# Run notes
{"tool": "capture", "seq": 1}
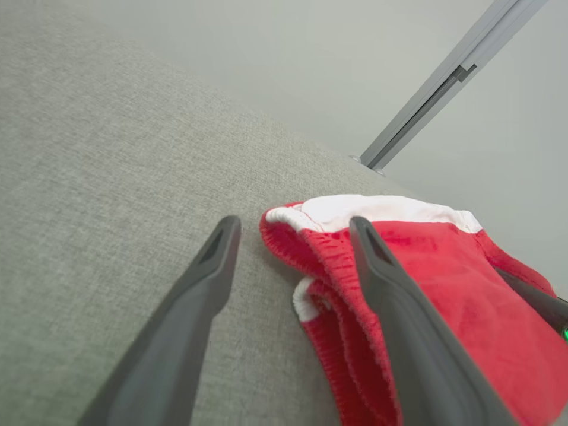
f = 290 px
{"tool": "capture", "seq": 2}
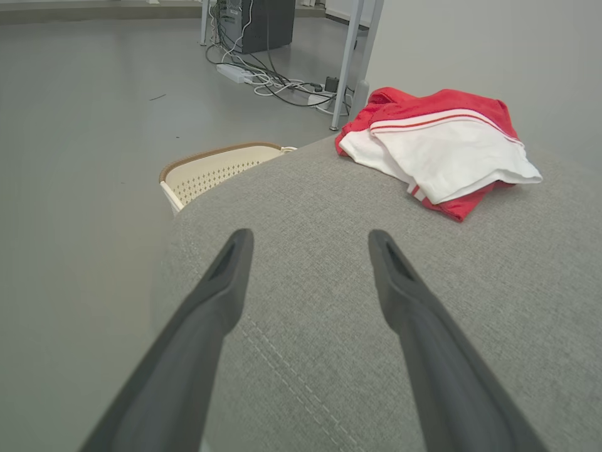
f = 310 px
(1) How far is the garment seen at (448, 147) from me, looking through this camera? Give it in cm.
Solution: about 28.0 cm
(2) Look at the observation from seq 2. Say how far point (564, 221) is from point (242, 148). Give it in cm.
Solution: about 68.9 cm
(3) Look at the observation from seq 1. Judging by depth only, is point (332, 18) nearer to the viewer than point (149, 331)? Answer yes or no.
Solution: no
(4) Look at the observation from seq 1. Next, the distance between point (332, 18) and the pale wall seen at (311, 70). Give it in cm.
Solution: about 9.0 cm
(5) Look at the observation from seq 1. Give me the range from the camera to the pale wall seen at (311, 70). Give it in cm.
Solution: about 52.2 cm
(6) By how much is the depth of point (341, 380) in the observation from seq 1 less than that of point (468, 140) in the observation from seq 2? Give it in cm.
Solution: 16.1 cm
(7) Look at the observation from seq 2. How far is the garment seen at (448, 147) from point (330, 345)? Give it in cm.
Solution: about 21.2 cm
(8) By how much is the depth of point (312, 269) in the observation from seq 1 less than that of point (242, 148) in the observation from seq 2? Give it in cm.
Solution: 65.6 cm
